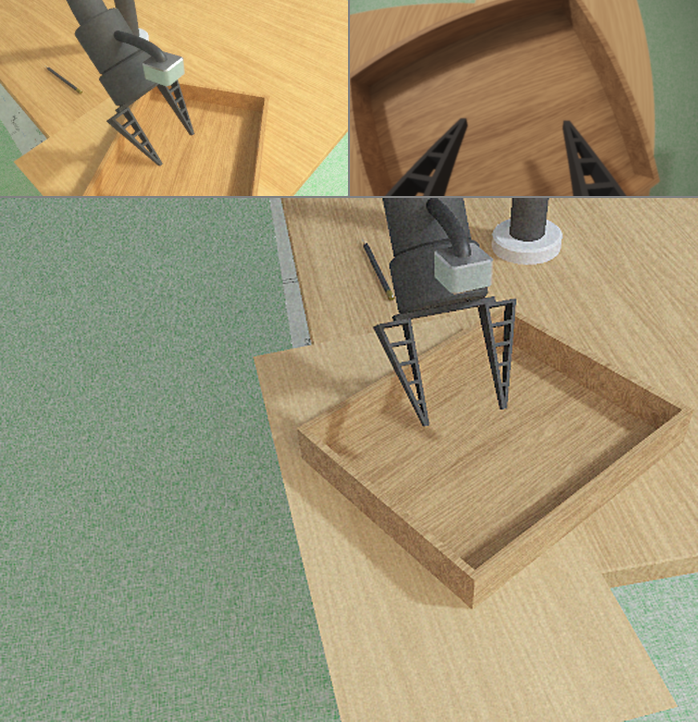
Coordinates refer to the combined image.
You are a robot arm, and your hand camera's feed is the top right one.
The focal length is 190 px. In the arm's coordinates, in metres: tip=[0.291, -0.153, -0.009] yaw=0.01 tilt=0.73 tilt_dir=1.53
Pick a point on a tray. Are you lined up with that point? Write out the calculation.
Tray: at (510, 116)
Spot straight below the gripper: (515, 127)
Gap right in the picture: about -0.006 m
Gap up in the picture: about 0.011 m
Picture right, in the arm's axes = (cos(yaw), sin(yaw)) = (cos(0.01), sin(0.01)) = (1.000, 0.010)
Picture up, in the arm's axes = (-sin(yaw), cos(yaw)) = (-0.010, 1.000)
Move = gap right * picture right + gap up * picture up = -0.006 * (1.000, 0.010) + 0.011 * (-0.010, 1.000) = (-0.006, 0.011) m
Target = tip + move = (0.291, -0.153) + (-0.006, 0.011) = (0.285, -0.142) m
Distance to move = sqrt((-0.006)^2 + 0.011^2) = 0.013 m
Lined up (within 0.02 m)? 0.013 < 0.02, so yes
